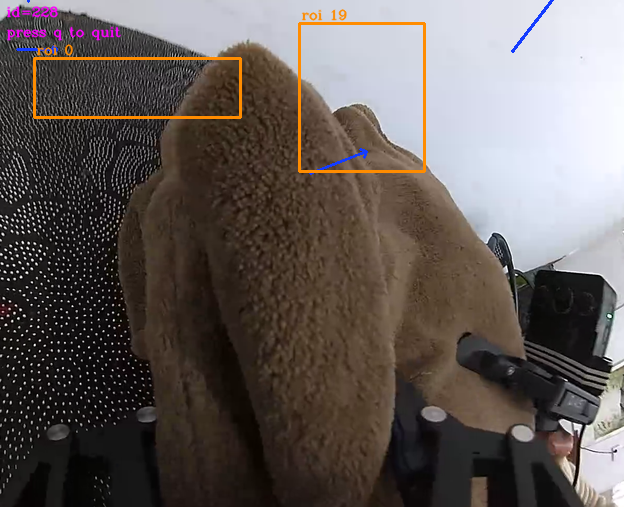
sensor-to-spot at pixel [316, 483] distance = 63 mm
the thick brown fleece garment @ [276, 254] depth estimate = 66 mm
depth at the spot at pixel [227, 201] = 66 mm
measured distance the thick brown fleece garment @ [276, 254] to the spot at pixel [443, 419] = 66 mm
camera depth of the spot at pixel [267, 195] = 66 mm
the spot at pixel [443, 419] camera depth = 78 mm
